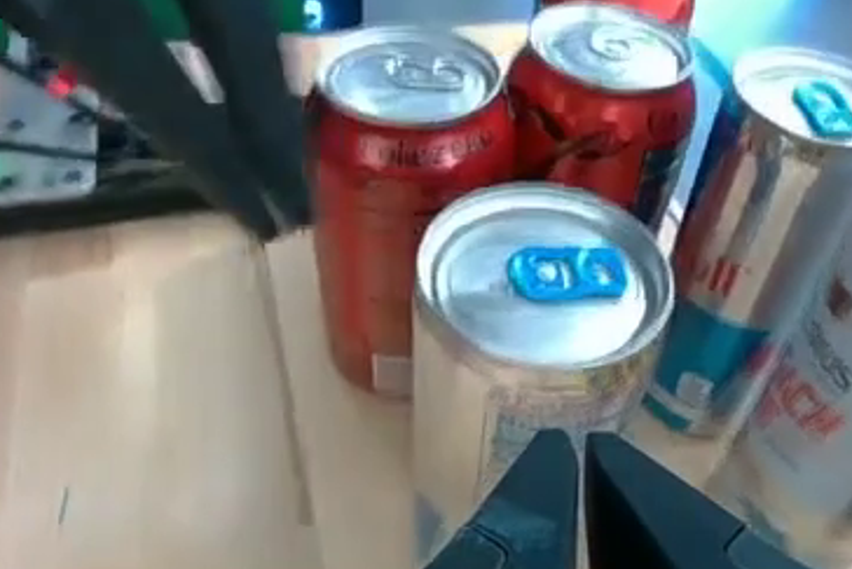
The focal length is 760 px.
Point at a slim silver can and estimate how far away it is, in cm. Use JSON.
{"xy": [815, 120], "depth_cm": 20.4}
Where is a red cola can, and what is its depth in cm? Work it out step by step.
Pixel: (602, 66)
Opposite edges: (511, 72), (688, 133)
Span in pixels = √((688 - 511)² + (133 - 72)²) = 187 px
Real span ≈ 5.9 cm
Depth = focal length · real span / span in pixels = 760 · 5.9 / 187 = 24.0 cm
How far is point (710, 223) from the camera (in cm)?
23.1
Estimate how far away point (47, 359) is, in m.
0.343
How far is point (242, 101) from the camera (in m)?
0.098
